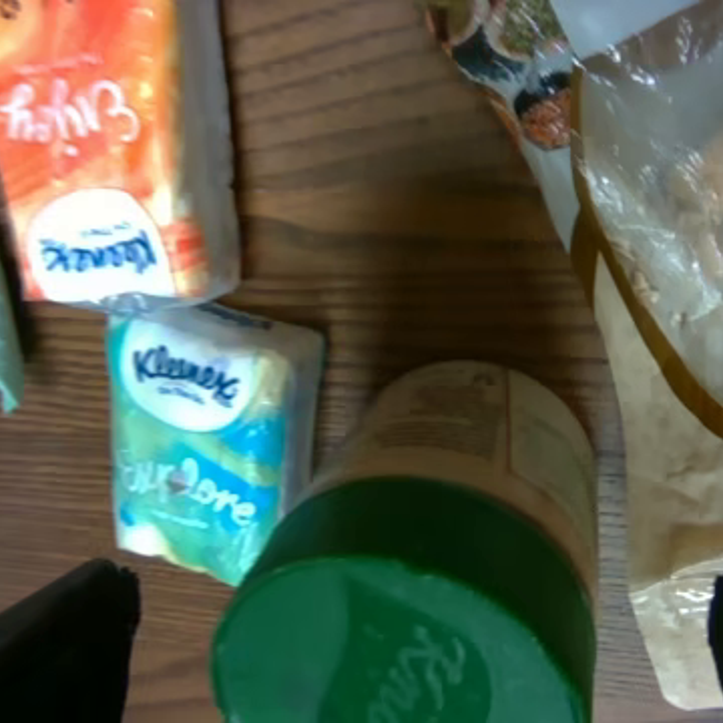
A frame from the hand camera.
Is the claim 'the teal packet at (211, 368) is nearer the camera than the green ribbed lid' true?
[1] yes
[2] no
[2]
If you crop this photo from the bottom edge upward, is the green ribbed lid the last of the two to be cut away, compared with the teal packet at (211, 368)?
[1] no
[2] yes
[1]
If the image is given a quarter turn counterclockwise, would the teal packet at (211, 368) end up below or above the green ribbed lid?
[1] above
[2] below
[2]
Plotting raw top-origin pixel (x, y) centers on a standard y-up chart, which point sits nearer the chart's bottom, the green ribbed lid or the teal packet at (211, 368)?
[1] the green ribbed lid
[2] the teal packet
[2]
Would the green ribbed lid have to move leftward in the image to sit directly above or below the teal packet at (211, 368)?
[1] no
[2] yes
[2]
